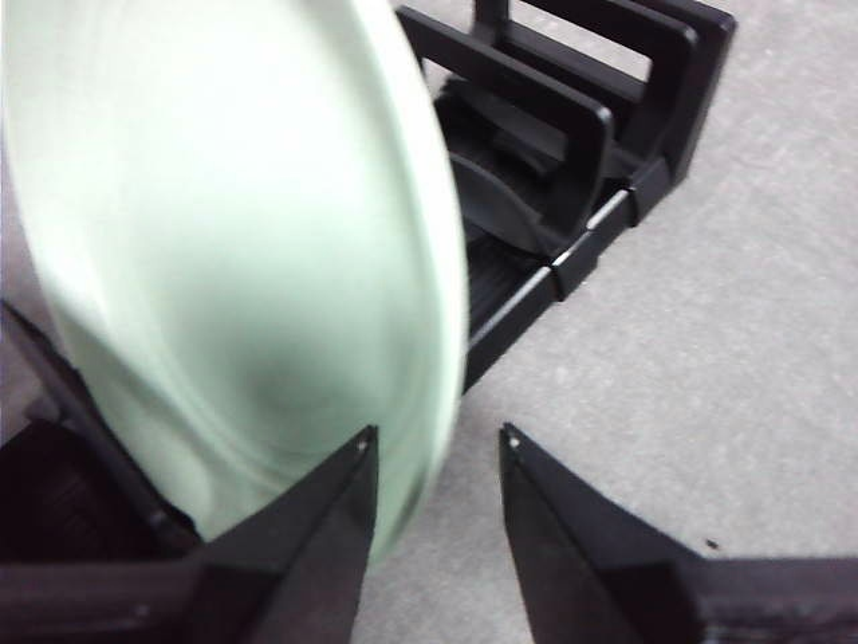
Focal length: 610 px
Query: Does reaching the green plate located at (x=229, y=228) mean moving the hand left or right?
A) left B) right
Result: A
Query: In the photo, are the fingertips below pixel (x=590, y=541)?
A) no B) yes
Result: A
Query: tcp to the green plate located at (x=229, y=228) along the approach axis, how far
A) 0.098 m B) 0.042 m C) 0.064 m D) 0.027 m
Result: C
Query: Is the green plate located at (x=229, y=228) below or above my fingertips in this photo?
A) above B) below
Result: A
